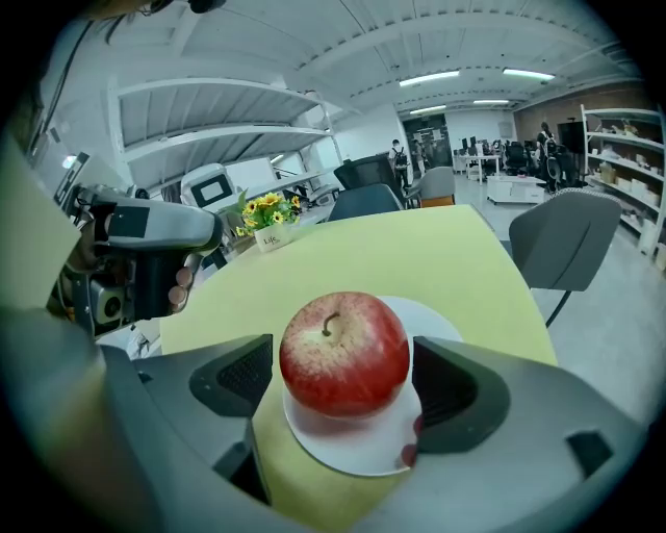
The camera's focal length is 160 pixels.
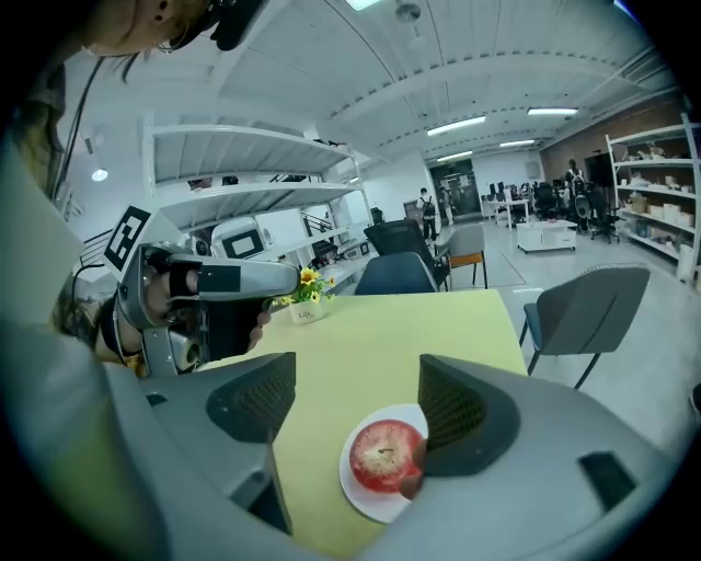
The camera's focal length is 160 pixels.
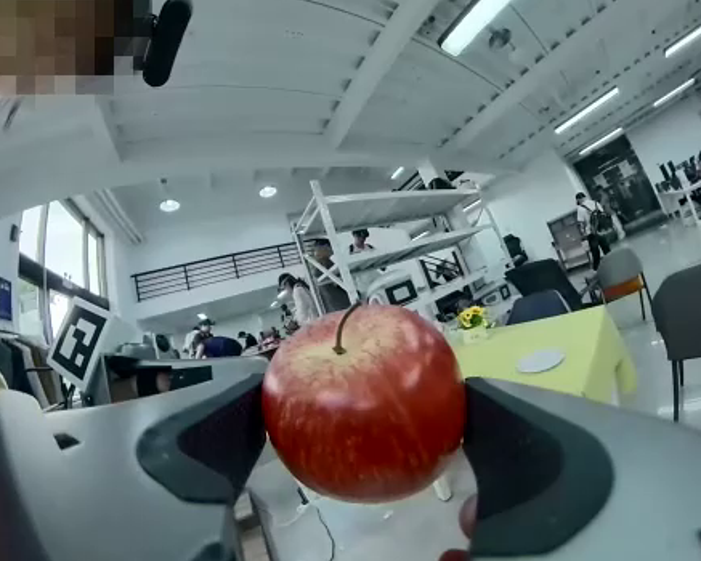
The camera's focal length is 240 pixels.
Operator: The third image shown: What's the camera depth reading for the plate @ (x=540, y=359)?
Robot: 25.0 inches.
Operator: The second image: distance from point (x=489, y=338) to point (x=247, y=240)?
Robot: 46.4 inches.
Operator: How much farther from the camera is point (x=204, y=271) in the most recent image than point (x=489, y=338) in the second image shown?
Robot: 247.6 inches.
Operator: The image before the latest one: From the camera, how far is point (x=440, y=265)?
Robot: 63.4 inches.
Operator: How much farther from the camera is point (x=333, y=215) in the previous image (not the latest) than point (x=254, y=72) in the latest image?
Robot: 37.3 inches.
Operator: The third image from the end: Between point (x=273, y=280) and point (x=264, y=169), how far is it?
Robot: 185.6 inches.
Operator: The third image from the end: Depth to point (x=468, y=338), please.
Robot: 4.3 inches.
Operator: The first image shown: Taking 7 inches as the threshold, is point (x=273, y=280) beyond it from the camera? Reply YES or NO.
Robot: YES.
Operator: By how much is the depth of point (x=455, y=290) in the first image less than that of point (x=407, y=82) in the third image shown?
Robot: 68.4 inches.
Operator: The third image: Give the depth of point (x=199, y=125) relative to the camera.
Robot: 66.7 inches.
